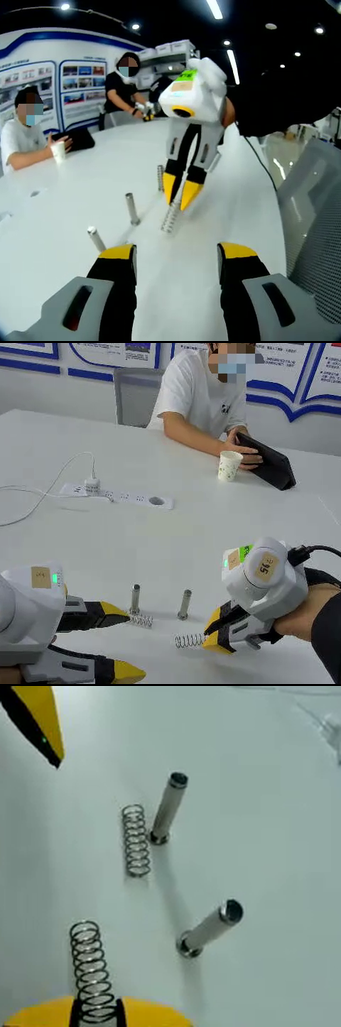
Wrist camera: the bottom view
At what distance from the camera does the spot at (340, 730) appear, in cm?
Somewhere near 38.1 centimeters.
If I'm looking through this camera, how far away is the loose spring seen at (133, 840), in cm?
Around 20.5 centimeters.
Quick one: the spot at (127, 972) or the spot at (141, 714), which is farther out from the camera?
The spot at (141, 714).
